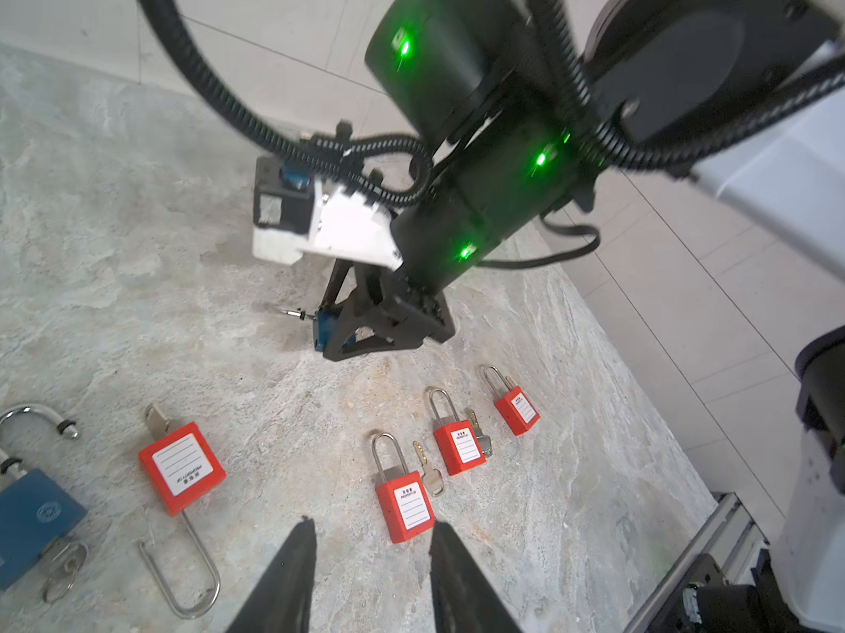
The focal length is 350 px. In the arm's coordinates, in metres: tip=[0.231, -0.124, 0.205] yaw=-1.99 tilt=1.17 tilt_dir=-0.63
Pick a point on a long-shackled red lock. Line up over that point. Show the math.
Long-shackled red lock: at (181, 466)
Where the gripper would land: (233, 595)
Gap right in the image ≈ -0.053 m
Gap up in the image ≈ 0.066 m
Image right, in the arm's axes = (cos(yaw), sin(yaw)) = (cos(-1.99), sin(-1.99)) = (-0.407, -0.913)
Image up, in the arm's axes = (-sin(yaw), cos(yaw)) = (0.913, -0.407)
Move = gap right × image right + gap up × image up = -0.053 × (-0.407, -0.913) + 0.066 × (0.913, -0.407) = (0.082, 0.022) m
Goal = tip + move = (0.231, -0.124) + (0.082, 0.022) = (0.313, -0.102) m
Distance to move = √(0.082² + 0.022²) = 0.085 m
Lined up before moving (within 0.02 m)? 0.085 ≥ 0.02, so no
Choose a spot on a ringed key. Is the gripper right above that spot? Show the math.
Ringed key: at (62, 567)
Where the gripper would land: (233, 595)
Gap right in the image ≈ -0.098 m
Gap up in the image ≈ 0.010 m
Image right, in the arm's axes = (cos(yaw), sin(yaw)) = (cos(-1.99), sin(-1.99)) = (-0.407, -0.913)
Image up, in the arm's axes = (-sin(yaw), cos(yaw)) = (0.913, -0.407)
Move = gap right × image right + gap up × image up = -0.098 × (-0.407, -0.913) + 0.010 × (0.913, -0.407) = (0.049, 0.085) m
Goal = tip + move = (0.231, -0.124) + (0.049, 0.085) = (0.280, -0.039) m
Distance to move = √(0.049² + 0.085²) = 0.098 m
Lined up (within 0.02 m)? 0.098 ≥ 0.02, so no
